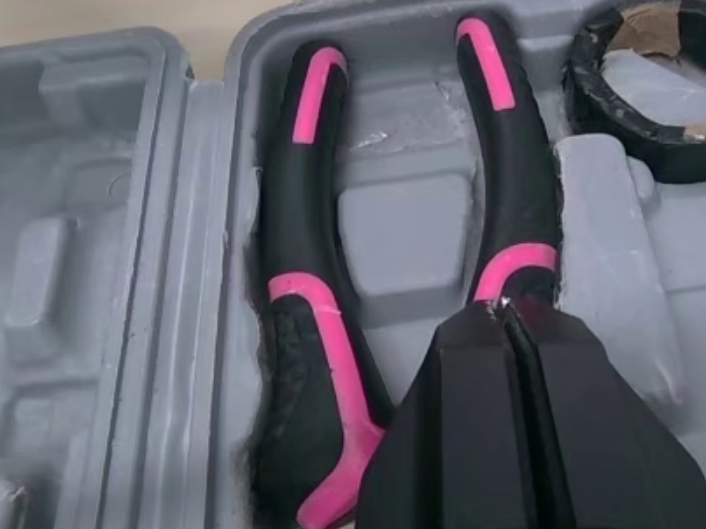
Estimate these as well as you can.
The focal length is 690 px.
the spot at pixel (90, 403) vs the spot at pixel (191, 458) nearer camera = The spot at pixel (191, 458)
depth at the spot at pixel (612, 337) = 0.107 metres
distance between the spot at pixel (90, 403) and the spot at pixel (267, 142) = 0.061 metres
Euclidean distance the spot at pixel (363, 270) to the spot at pixel (191, 458) = 0.047 metres
the spot at pixel (267, 142) depth value = 0.148 metres
depth to the spot at pixel (363, 270) = 0.136 metres
